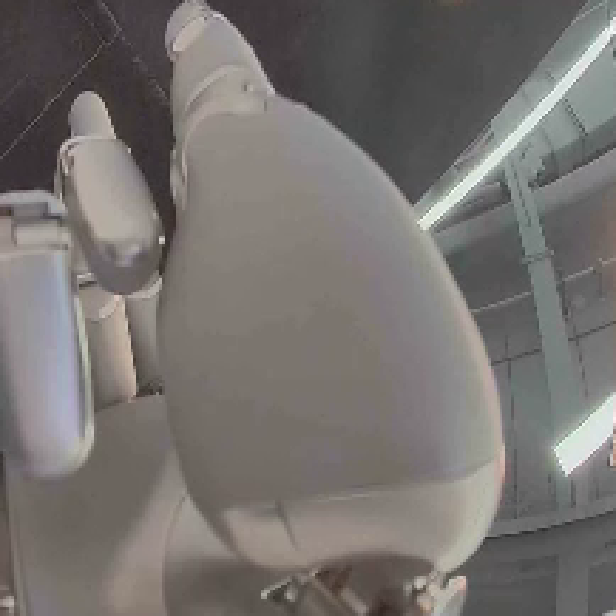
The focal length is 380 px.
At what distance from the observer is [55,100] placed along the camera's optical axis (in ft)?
2.07

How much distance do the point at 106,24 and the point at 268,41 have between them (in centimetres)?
41.3

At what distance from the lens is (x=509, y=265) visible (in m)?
2.75

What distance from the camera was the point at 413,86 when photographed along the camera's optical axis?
1.06 m

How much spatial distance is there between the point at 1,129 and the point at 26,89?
0.301ft

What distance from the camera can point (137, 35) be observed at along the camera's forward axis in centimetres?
74.7

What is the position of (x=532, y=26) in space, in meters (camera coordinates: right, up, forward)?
(0.799, 0.660, 1.048)

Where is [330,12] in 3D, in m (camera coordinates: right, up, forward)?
(0.085, 0.585, 0.853)

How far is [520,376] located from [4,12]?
10.551 feet

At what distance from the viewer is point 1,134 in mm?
544

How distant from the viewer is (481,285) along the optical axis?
2.86 meters

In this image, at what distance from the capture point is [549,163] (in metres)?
2.82

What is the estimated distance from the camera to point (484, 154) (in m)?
2.44

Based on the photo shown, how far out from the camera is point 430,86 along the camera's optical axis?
107.4cm

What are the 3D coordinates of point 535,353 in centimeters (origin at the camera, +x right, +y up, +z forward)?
(164.2, -34.7, 266.0)
